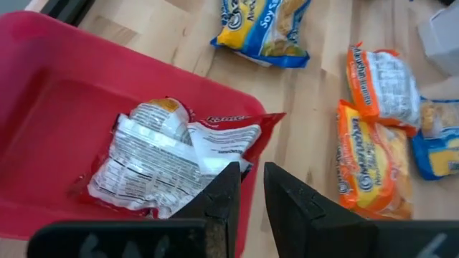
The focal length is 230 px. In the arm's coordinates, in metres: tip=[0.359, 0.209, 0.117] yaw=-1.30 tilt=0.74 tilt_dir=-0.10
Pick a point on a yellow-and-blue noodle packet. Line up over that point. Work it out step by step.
Yellow-and-blue noodle packet: pixel (260, 21)
Going straight down, the gripper lands at: (203, 190)
Error right in the picture ≈ 0.049 m
Error up in the picture ≈ 0.175 m
Picture right, in the arm's axes = (cos(yaw), sin(yaw)) = (cos(-1.30), sin(-1.30)) = (0.267, -0.964)
Picture up, in the arm's axes = (-sin(yaw), cos(yaw)) = (0.964, 0.267)
Move = error right * picture right + error up * picture up = 0.049 * (0.267, -0.964) + 0.175 * (0.964, 0.267) = (0.182, -0.001) m
Target = tip + move = (0.359, 0.209) + (0.182, -0.001) = (0.541, 0.208) m
Distance to move = sqrt(0.182^2 + (-0.001)^2) = 0.182 m
Lined up before moving (within 0.02 m)? 0.182 >= 0.02, so no
